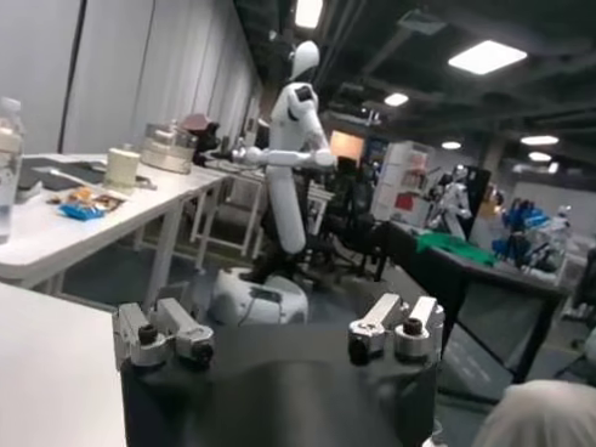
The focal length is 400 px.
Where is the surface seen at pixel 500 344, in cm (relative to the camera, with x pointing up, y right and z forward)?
(-68.7, 115.1, 231.8)

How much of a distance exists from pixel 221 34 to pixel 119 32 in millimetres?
3183

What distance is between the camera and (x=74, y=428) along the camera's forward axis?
13.21 inches

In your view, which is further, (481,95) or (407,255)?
(481,95)

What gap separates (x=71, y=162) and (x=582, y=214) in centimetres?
802.5

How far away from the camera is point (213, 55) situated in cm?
599.5

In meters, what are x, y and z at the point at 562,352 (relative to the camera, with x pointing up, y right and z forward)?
(-1.196, 2.444, 3.782)

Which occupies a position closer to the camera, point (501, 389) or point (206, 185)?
point (206, 185)

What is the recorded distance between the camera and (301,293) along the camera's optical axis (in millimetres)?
2421

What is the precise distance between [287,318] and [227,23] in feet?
18.233

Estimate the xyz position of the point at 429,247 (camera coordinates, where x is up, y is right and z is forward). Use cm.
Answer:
(-13.5, 74.4, 232.0)

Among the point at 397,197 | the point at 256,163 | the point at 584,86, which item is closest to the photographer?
the point at 256,163

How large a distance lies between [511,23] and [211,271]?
4525 mm

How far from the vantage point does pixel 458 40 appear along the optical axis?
18.812 feet

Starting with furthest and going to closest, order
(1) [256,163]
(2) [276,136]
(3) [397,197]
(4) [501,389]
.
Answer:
(3) [397,197]
(4) [501,389]
(2) [276,136]
(1) [256,163]

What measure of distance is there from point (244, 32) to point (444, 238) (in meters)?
6.315

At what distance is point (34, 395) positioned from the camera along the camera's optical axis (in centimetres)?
35.7

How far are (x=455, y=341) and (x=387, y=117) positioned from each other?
540.3 cm

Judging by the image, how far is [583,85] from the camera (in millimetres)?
6077

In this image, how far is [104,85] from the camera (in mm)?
3243

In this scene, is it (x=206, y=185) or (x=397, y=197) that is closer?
(x=206, y=185)

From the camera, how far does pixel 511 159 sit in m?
7.526

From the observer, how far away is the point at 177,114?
5200 mm
